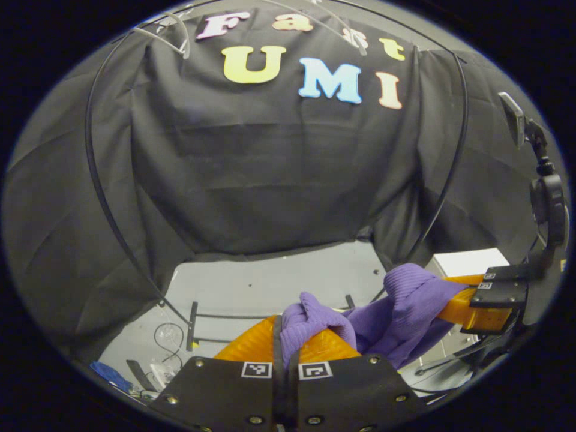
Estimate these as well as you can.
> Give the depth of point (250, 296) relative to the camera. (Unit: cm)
Approximately 94.0 cm.
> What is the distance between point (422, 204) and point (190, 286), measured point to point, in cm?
Approximately 155.2 cm.
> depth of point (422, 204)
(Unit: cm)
Approximately 105.5 cm.
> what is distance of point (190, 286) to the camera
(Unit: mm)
Approximately 921 mm.
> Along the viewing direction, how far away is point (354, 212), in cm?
Approximately 128.6 cm.
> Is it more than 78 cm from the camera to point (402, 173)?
Yes.
